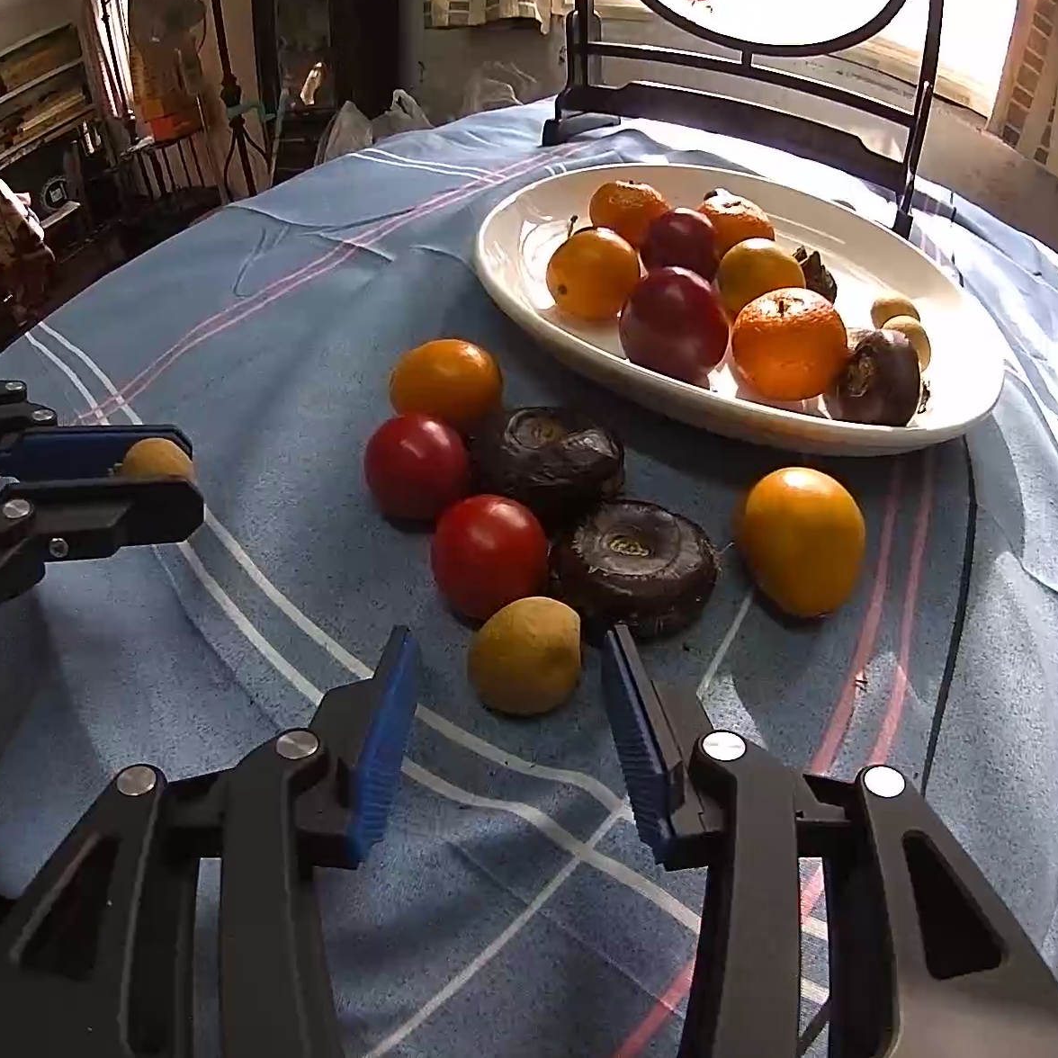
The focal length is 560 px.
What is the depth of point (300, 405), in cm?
20.4
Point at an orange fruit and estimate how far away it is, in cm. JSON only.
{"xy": [796, 527], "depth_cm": 12.7}
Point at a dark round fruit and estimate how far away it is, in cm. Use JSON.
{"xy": [636, 564], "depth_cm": 13.3}
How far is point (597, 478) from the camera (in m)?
0.148
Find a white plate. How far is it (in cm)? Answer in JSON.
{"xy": [871, 260], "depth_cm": 25.5}
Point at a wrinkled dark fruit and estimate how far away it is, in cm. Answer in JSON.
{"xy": [546, 459], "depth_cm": 15.2}
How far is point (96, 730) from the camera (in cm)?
10.5
